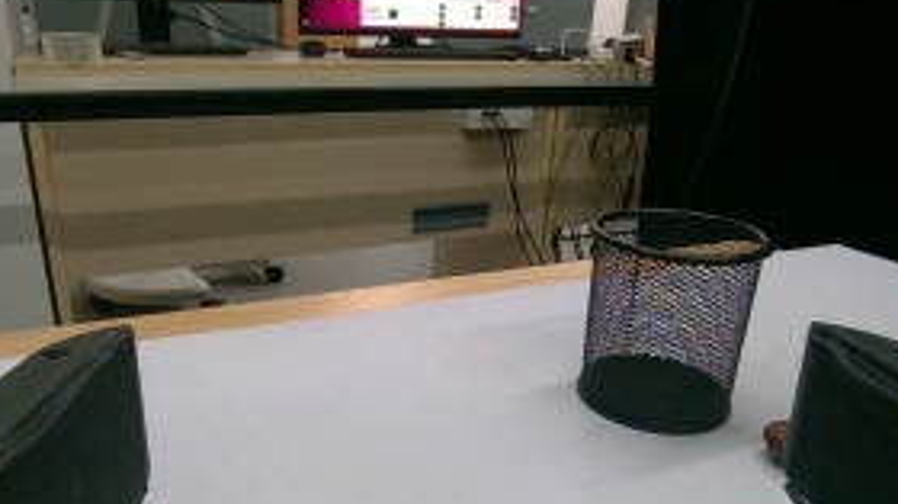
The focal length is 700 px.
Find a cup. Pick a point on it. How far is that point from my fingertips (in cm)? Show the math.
Where the fingertips would meet: at (448, 357), depth ≈ 11.4 cm
Cup: at (671, 319), depth ≈ 34.0 cm
Forward = object depth - fingertip depth = 34.0 - 11.4 = 22.6 cm
Right of the fingertips ≈ 12.9 cm
Down from the fingertips ≈ -0.4 cm
Total distance = sqrt(forward^2 + right^2 + down^2) = sqrt(22.6^2 + 12.9^2 + (-0.4)^2) = 26.0 cm
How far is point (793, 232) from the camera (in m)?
1.580
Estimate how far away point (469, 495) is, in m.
0.310
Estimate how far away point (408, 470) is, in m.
0.328
